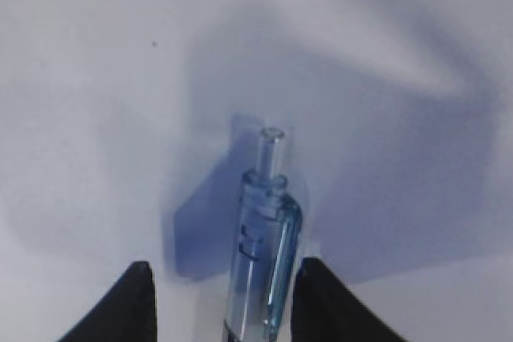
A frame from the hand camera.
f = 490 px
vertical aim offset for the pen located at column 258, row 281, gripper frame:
0.2 centimeters down.
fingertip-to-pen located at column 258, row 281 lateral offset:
1.0 centimeters right.
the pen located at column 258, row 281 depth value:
12.2 centimeters.
